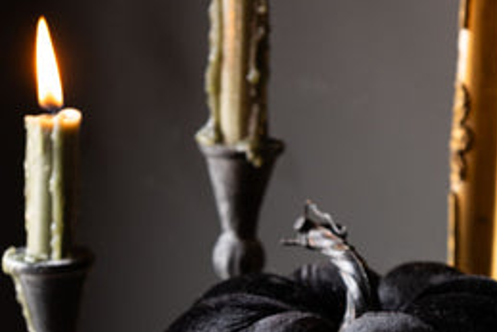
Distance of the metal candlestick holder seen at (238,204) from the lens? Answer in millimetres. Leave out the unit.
1185
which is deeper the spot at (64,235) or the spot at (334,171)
spot at (334,171)
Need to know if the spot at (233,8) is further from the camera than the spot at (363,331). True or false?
true
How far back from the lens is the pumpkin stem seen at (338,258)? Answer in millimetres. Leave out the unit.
987
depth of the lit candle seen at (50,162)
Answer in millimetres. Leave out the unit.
1081
